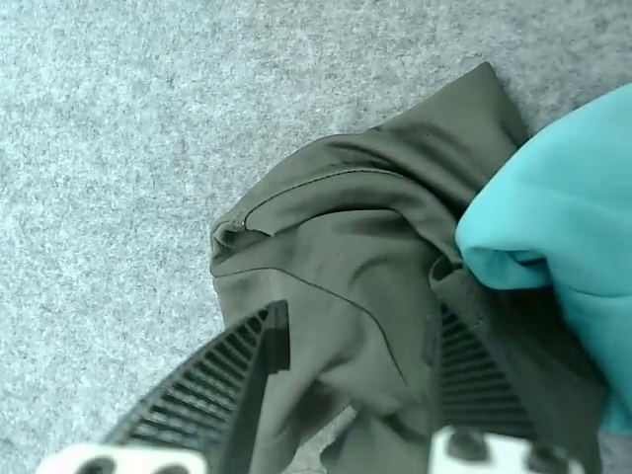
Out of the spot at pixel x=201, y=287 and the olive shirt at x=346, y=248, closest to the camera is the olive shirt at x=346, y=248.
The spot at pixel x=626, y=20 is at a depth of 19 centimeters.
From the viewpoint of this photo, the spot at pixel x=558, y=167 is 13 centimeters away.
The photo places the spot at pixel x=159, y=286 at a depth of 23 centimeters.
The spot at pixel x=484, y=57 appears at a camera distance of 20 centimeters.
From the camera's viewpoint, the farther of the spot at pixel x=289, y=406 and the spot at pixel x=143, y=126 is the spot at pixel x=143, y=126.
The segment joining the spot at pixel x=159, y=286 and the olive shirt at x=346, y=248 has a length of 12 centimeters.
